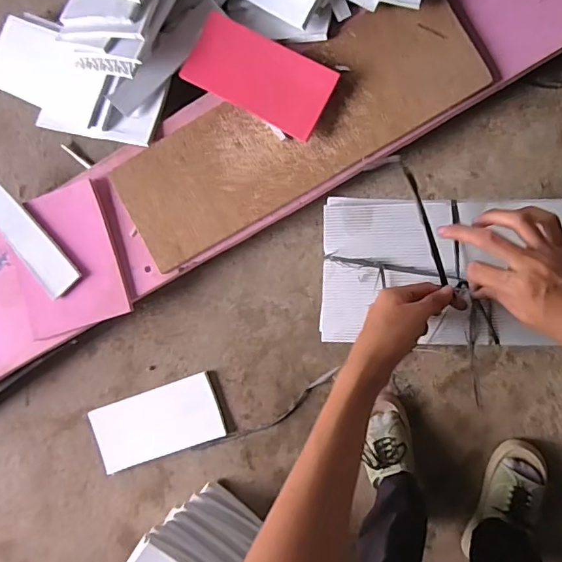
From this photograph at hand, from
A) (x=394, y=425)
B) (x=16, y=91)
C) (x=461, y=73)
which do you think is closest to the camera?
(x=461, y=73)

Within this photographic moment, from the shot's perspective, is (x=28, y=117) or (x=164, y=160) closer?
(x=164, y=160)

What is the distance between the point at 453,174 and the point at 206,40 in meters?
0.51

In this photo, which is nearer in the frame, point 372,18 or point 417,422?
point 372,18

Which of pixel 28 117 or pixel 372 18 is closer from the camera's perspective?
pixel 372 18

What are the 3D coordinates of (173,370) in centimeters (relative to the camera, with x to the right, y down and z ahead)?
(-21.4, 18.2, 105.7)

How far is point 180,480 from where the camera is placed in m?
1.06

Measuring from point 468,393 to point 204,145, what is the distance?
690mm

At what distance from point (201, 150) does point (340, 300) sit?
22.12 inches

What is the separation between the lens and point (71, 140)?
108.5 centimetres

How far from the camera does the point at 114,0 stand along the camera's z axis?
89.6 cm

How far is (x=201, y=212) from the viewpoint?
0.95 m

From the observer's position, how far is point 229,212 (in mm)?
939

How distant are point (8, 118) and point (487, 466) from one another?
1207 mm

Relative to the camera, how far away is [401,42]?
33.17 inches

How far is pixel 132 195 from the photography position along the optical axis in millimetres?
972

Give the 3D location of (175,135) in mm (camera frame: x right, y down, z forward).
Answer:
(-193, -276, 953)

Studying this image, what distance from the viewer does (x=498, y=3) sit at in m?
0.80

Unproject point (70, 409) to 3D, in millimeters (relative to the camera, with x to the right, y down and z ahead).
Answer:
(-435, 269, 1113)

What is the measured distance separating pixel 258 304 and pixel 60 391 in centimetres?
47.9

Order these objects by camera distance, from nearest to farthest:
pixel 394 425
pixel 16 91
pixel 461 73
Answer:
pixel 461 73 → pixel 394 425 → pixel 16 91

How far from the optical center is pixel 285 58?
85.7 cm

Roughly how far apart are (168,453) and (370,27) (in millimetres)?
912
